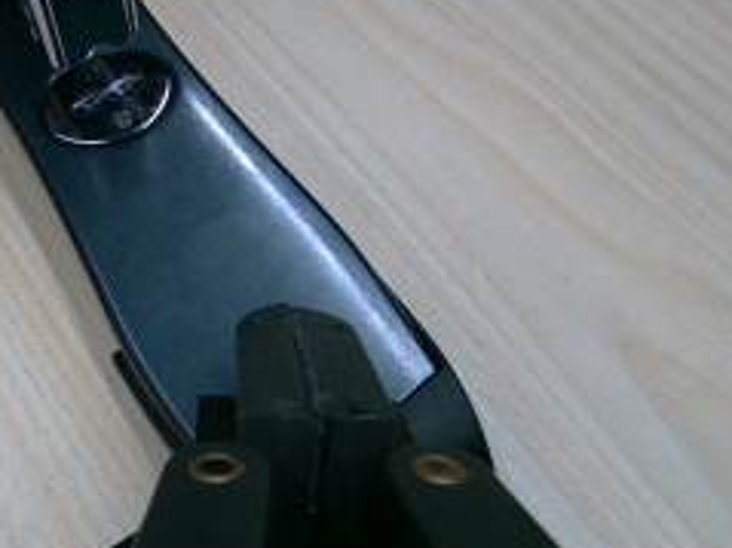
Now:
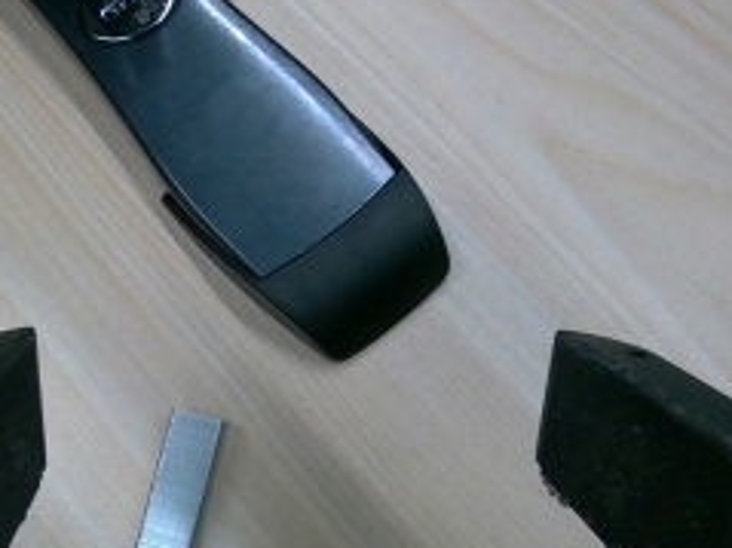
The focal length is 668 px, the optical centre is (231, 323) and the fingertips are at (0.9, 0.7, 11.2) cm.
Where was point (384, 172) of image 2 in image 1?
[421, 368]
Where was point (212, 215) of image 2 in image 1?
[177, 398]
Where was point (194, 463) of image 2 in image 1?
out of view
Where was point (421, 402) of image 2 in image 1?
out of view
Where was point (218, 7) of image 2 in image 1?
[222, 122]
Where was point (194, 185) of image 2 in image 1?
[158, 351]
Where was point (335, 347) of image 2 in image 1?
out of view
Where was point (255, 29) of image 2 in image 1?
[267, 156]
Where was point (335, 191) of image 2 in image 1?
[351, 383]
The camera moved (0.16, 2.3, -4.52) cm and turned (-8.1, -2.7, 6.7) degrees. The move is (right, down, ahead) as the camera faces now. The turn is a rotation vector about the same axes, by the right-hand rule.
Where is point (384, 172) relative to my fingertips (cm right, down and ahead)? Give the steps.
Match in image 1: (421, 368)
Lens distortion: small
Without the rotation = (421, 368) rotated by (8.1, 2.7, -6.7) degrees = (455, 249)
Shift in y = 249 - 172 = 77 px
Pixels from centre = 249 - 323 = -74 px
Depth = (focal length * move down - pixels from centre * move ahead) / shift = (668 * 2.3 - (-74) * (-4.52)) / 77 = (1536.4 - 334.48) / 77 = 1201.92 / 77 = 15.6 cm
Right of the camera = (x - centre x) * depth / focal length = (384 - 231) * 15.6 / 668 = 3.6 cm
Down from the camera = (y - centre y) * depth / focal length = (172 - 323) * 15.6 / 668 = -3.5 cm
From the fingertips = (right, down, depth) - fingertips = (3.6, -3.5, 15.6) - (0.9, 0.7, 11.2) = (2.7, -4.2, 4.4) cm
Would closing now pinch that exact spot? no
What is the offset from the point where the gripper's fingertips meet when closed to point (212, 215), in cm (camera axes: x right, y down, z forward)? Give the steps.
Match in image 1: (177, 398)
Lens distortion: small
Without the rotation = (177, 398) rotated by (8.1, 2.7, -6.7) degrees = (212, 307)
Shift in y = 307 - 215 = 92 px
Pixels from centre = 307 - 323 = -16 px
Depth = (focal length * move down - pixels from centre * move ahead) / shift = (668 * 2.3 - (-16) * (-4.52)) / 92 = (1536.4 - 72.32) / 92 = 1464.08 / 92 = 15.9 cm
Right of the camera = (x - centre x) * depth / focal length = (212 - 231) * 15.9 / 668 = -0.5 cm
Down from the camera = (y - centre y) * depth / focal length = (215 - 323) * 15.9 / 668 = -2.6 cm
From the fingertips = (right, down, depth) - fingertips = (-0.5, -2.6, 15.9) - (0.9, 0.7, 11.2) = (-1.4, -3.3, 4.7) cm
Would closing now pinch that exact spot? no
